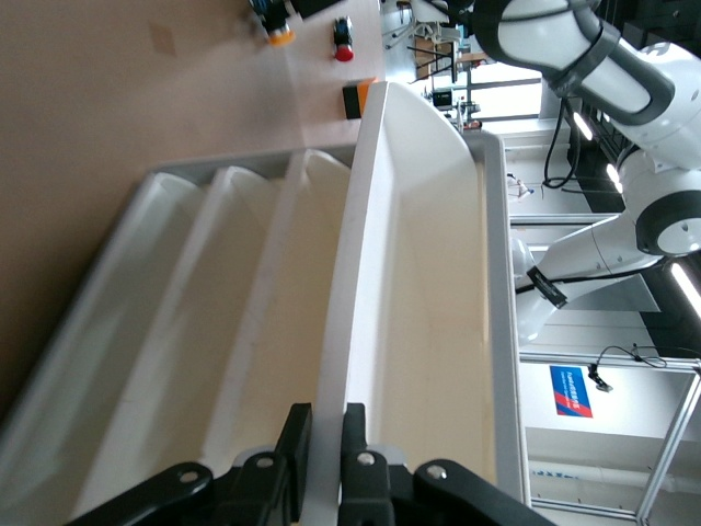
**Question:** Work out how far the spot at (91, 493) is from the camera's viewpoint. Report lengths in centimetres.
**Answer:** Around 21.2 centimetres.

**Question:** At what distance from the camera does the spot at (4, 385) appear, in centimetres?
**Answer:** Somewhere near 25.1 centimetres.

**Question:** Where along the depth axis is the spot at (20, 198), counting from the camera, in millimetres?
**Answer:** It's about 260 millimetres away.

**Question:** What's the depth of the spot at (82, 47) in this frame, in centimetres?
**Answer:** Looks like 30.2 centimetres.

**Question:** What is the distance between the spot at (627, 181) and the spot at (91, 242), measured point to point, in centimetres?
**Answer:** About 69.7 centimetres, straight-line.

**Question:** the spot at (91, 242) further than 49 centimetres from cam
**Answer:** no

